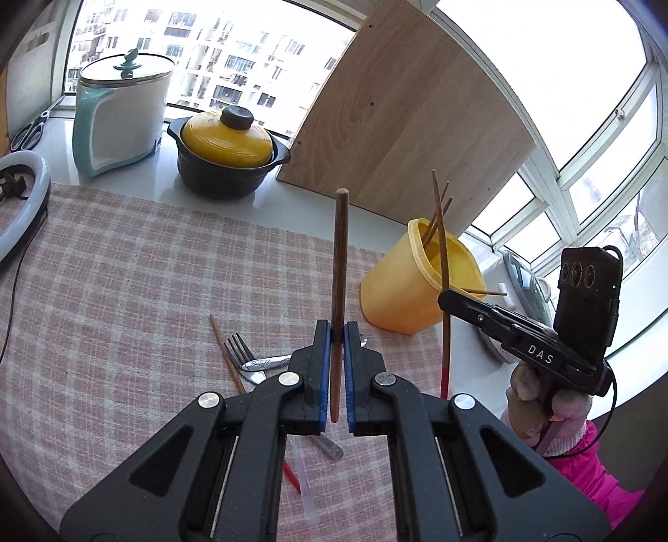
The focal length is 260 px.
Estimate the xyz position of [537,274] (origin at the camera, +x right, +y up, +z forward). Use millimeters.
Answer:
(1367, -76, 1340)

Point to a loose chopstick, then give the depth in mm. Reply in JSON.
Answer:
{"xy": [231, 367], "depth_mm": 235}

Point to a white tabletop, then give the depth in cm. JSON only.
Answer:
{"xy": [138, 184], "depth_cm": 28.4}

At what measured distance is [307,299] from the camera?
339 millimetres

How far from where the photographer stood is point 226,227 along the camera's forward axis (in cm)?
33.4

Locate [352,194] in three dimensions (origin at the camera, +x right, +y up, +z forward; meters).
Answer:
(0.037, 0.144, 0.523)

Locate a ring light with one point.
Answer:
[25,212]

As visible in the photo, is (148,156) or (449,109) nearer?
(148,156)

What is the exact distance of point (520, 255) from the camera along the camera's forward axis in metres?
1.226

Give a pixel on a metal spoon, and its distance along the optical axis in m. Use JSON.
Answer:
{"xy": [267, 362], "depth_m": 0.257}

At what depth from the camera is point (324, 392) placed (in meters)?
0.076

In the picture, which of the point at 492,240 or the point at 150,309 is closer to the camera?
the point at 150,309

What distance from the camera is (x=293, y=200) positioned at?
0.448 meters

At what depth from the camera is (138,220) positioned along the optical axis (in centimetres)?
25.9

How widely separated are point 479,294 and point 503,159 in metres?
0.426

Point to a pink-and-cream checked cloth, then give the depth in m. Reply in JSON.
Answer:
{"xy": [125, 292], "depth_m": 0.208}

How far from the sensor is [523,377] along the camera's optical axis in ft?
0.499

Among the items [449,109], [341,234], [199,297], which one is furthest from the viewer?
[449,109]

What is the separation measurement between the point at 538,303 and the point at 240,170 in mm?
648

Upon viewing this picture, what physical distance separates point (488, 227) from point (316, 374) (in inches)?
43.34

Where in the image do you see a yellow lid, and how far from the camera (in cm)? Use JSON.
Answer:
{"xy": [228, 154], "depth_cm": 29.6}

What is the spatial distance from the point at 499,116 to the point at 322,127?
1.314 feet

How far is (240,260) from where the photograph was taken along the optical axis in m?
0.318
